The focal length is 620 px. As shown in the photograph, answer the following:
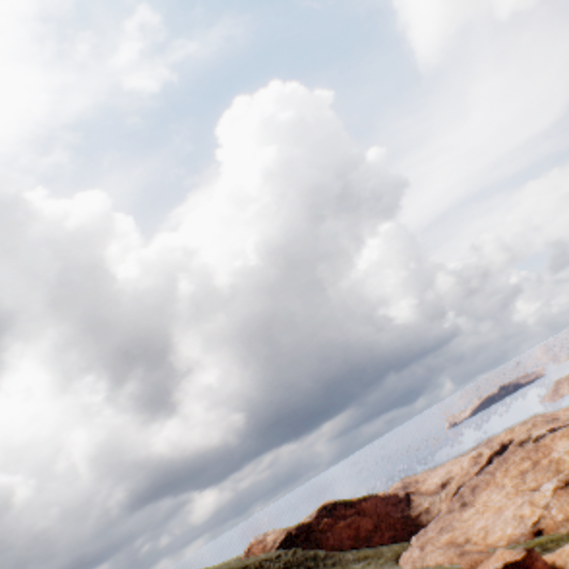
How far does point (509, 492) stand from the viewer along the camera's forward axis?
195 ft

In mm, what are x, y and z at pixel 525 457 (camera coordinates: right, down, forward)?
(29567, 21302, 73240)

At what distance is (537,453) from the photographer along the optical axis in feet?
239

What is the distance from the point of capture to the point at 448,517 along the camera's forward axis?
2523 inches

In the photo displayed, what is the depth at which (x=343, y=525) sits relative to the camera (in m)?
77.7

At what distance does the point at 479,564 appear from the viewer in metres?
43.5

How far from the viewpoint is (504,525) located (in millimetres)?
52154

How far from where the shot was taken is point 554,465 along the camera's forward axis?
2227 inches

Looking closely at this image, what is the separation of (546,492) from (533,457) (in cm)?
2185

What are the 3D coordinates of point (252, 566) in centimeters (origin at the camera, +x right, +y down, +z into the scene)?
(-287, 2894, 6406)

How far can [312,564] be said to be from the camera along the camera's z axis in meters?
62.5

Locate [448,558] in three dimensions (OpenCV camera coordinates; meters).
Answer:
(13.26, 21.98, 48.68)

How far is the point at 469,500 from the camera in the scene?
68.9m
